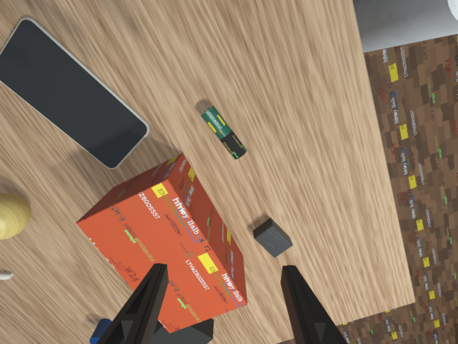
Are the gripper and the box seen at column 172, row 236 aligned to within 0.036 m? Write 1 for yes and 0 for no.
Answer: 0
Are the gripper and the battery aligned to within 0.01 m? Write 1 for yes and 0 for no.
Answer: 0
Which one, up or down in the camera frame, makes the tool point straight at the box seen at column 186, row 334?
Answer: Down, as the camera sees it.
